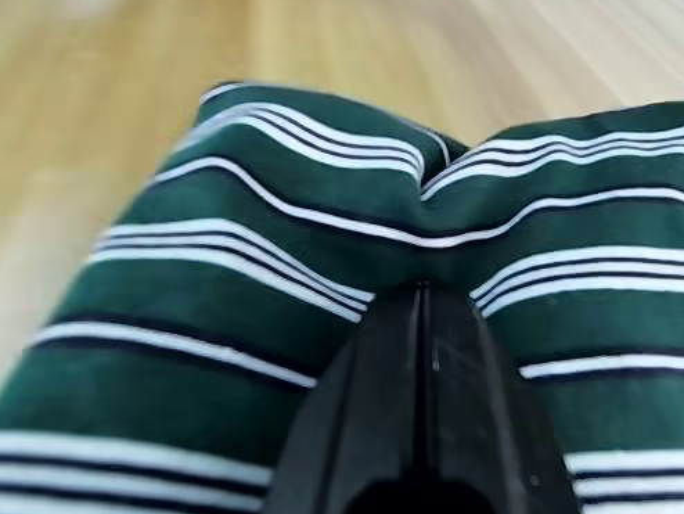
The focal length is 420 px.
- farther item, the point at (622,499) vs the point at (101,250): point at (101,250)
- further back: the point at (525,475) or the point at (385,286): point at (385,286)
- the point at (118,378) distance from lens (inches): 3
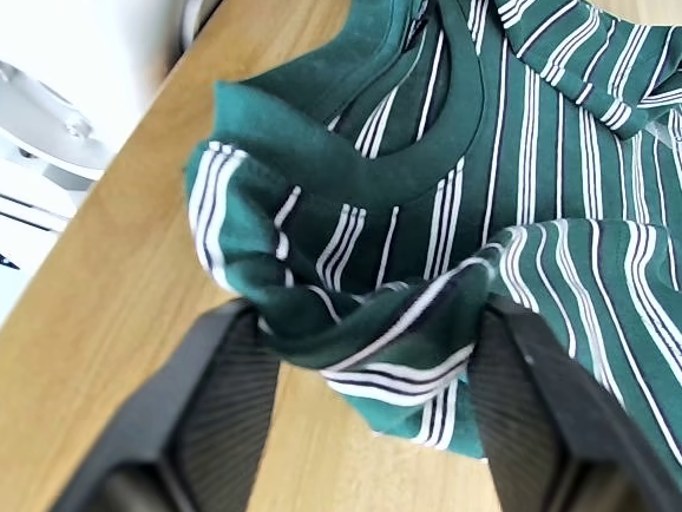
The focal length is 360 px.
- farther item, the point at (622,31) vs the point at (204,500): point at (622,31)
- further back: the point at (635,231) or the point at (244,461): point at (635,231)
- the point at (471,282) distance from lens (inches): 3
